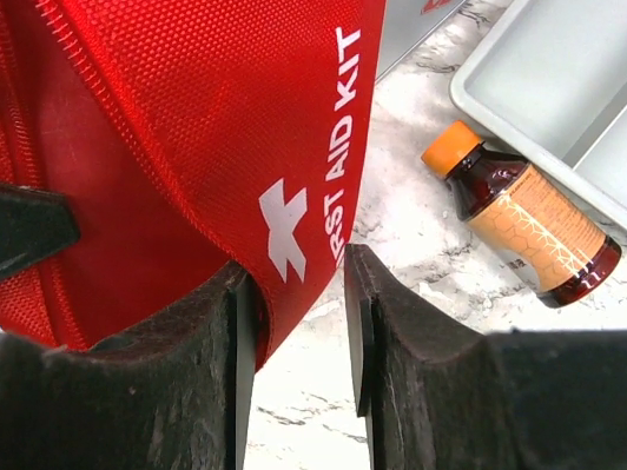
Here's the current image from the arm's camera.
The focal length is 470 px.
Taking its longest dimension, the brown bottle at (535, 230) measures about 3.8 inches.
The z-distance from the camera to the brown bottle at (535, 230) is 8.3 inches.
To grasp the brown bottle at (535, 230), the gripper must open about 1.5 inches.
